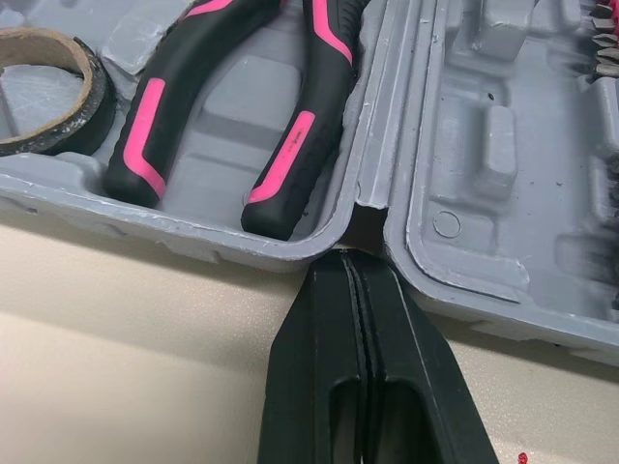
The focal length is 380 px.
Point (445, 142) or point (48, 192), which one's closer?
point (48, 192)
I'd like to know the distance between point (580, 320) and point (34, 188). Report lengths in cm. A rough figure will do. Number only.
12
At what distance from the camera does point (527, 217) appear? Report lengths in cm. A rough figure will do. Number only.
10
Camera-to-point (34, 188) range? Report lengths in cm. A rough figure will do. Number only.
8
